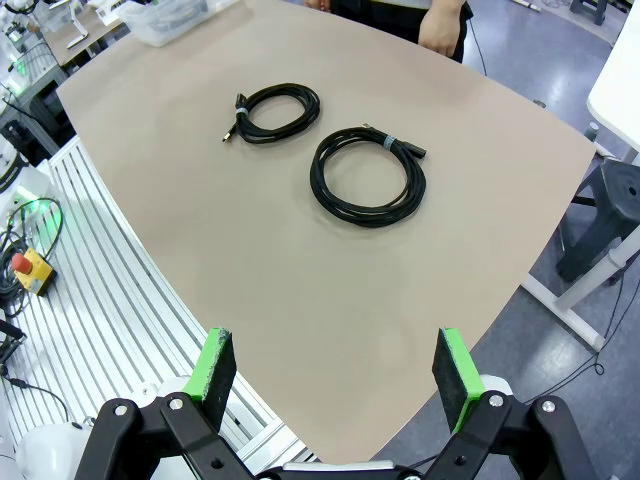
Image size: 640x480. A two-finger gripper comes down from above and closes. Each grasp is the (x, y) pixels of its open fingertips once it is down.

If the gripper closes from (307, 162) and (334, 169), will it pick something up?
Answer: Yes

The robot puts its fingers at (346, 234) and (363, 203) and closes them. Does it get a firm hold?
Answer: Yes

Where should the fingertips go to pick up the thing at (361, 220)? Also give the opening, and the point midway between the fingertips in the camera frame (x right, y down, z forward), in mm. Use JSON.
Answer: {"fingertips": [[398, 178], [433, 177]], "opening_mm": 46, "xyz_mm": [121, -90, 452]}

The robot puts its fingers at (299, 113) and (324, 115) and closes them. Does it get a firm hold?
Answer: Yes

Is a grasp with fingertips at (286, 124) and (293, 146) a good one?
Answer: Yes

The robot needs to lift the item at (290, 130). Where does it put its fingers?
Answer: [[227, 117], [265, 107]]

